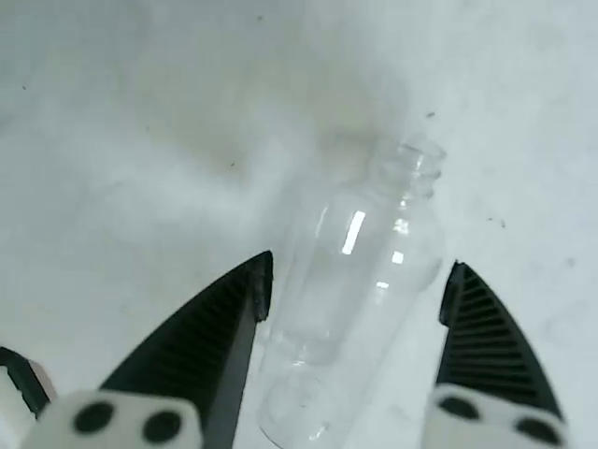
which farther the spot at (549, 261) vs the spot at (27, 360): The spot at (27, 360).
camera-to-spot at (431, 79) distance: 5.1 in.
Euclidean distance the spot at (245, 302) to the spot at (386, 270): 2.5 in.
depth to the spot at (220, 239): 6.1 in.
the spot at (386, 270) depth estimate: 6.2 in.
the spot at (245, 302) depth value: 4.5 in.
Euclidean the spot at (27, 360)–the spot at (431, 79): 7.7 in.
